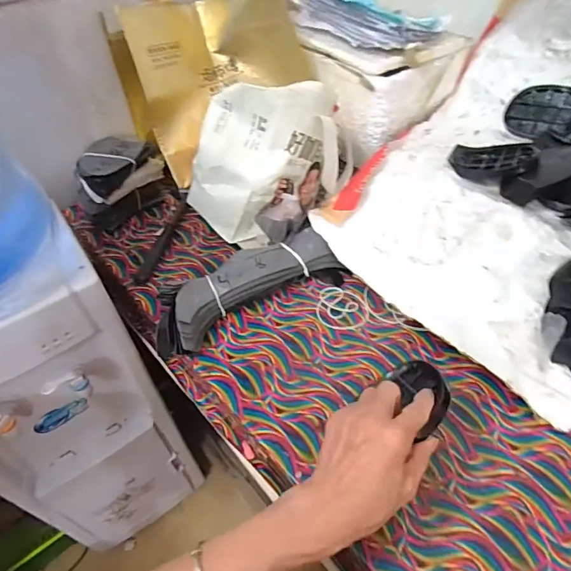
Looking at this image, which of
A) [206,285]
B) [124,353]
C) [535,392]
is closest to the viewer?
[535,392]

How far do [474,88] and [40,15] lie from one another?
75.9 cm

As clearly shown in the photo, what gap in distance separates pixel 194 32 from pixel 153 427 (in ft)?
2.44

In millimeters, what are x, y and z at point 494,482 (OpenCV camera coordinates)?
(216, 204, 435)

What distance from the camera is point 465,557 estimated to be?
1.290 feet

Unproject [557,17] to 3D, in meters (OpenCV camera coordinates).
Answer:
(0.442, -0.435, 0.683)

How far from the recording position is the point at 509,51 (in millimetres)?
752

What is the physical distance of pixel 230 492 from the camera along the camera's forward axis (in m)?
1.06

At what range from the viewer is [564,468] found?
43.8 centimetres

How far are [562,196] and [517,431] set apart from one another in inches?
13.63

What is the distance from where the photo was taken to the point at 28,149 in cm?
77.8

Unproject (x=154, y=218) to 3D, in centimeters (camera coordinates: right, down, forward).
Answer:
(-24.1, -12.3, 77.3)

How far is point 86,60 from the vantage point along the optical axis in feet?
2.40

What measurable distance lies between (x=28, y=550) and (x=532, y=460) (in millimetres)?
1124

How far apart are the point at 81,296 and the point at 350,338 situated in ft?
1.17

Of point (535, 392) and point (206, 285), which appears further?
point (206, 285)

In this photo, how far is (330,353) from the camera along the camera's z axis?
550 mm

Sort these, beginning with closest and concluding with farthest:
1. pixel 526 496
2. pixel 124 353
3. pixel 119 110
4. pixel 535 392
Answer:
pixel 526 496, pixel 535 392, pixel 124 353, pixel 119 110

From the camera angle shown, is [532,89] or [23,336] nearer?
[23,336]

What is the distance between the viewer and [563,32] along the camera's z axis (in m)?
0.69

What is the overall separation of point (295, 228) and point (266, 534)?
43.1cm

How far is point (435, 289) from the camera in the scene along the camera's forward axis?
58.5 cm

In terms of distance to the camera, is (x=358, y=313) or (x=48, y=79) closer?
(x=358, y=313)
